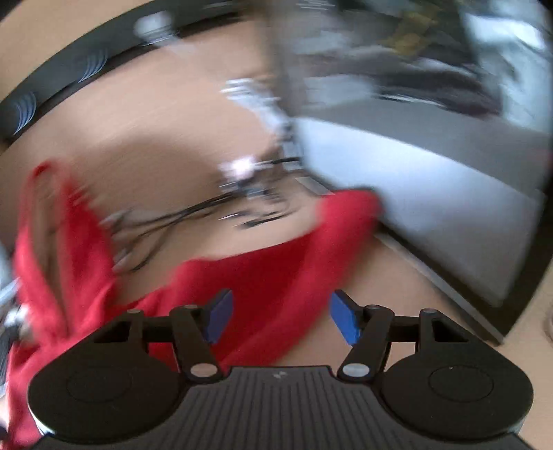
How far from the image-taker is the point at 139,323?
0.238 ft

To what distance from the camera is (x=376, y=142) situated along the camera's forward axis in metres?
0.178

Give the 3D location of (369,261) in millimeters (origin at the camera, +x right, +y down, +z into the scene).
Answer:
(82, 26, 228)

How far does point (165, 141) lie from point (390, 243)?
35.3 cm

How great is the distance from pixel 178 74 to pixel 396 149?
34.0cm

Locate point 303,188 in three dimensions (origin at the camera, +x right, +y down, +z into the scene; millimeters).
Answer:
(33, -66, 372)

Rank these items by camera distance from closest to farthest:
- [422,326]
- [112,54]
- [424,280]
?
[422,326]
[424,280]
[112,54]

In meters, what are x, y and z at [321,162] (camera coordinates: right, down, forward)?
(0.048, -0.082, 0.286)

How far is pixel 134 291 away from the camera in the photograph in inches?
11.78

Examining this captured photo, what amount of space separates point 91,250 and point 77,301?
0.069m

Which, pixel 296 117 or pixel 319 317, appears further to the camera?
pixel 296 117

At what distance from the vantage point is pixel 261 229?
333mm

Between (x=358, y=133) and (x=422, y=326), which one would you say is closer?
(x=422, y=326)

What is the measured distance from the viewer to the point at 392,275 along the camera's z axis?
0.209 meters

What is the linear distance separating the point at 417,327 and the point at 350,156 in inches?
7.21

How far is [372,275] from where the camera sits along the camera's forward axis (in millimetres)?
216

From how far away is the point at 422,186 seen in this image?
15.5 centimetres

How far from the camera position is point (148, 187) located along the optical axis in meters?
0.384

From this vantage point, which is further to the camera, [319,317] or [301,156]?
[301,156]

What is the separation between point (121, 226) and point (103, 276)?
136 mm

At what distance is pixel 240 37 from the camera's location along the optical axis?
1.058ft

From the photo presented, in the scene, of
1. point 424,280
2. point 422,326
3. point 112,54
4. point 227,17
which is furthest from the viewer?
point 227,17

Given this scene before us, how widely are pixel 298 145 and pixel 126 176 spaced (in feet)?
0.910
